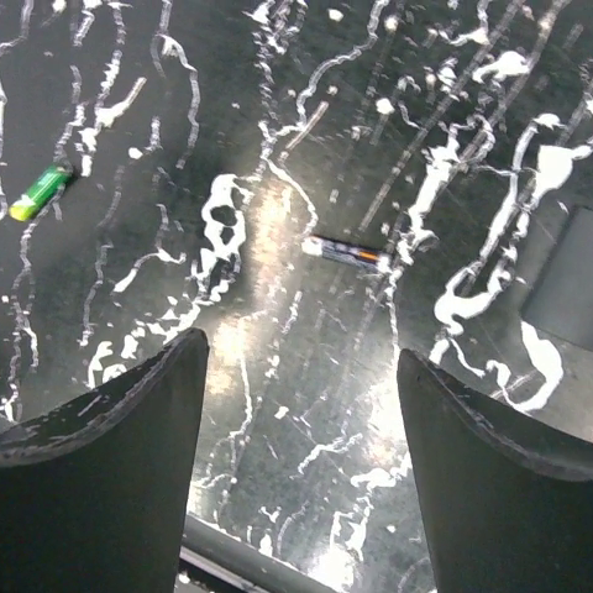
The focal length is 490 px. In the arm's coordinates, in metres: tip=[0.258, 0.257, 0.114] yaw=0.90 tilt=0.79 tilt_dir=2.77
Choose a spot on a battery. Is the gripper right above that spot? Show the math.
Battery: at (54, 178)
Spot straight below the gripper: (359, 315)
Gap right in the image ≈ -0.172 m
Gap up in the image ≈ 0.075 m
Image right, in the arm's axes = (cos(yaw), sin(yaw)) = (cos(0.90), sin(0.90)) = (0.622, 0.783)
Image up, in the arm's axes = (-sin(yaw), cos(yaw)) = (-0.783, 0.622)
Move = gap right × image right + gap up × image up = -0.172 × (0.622, 0.783) + 0.075 × (-0.783, 0.622) = (-0.166, -0.088) m
Goal = tip + move = (0.258, 0.257) + (-0.166, -0.088) = (0.092, 0.169) m
Length of the move = √((-0.166)² + (-0.088)²) = 0.188 m
Lined up (within 0.02 m)? 0.188 ≥ 0.02, so no
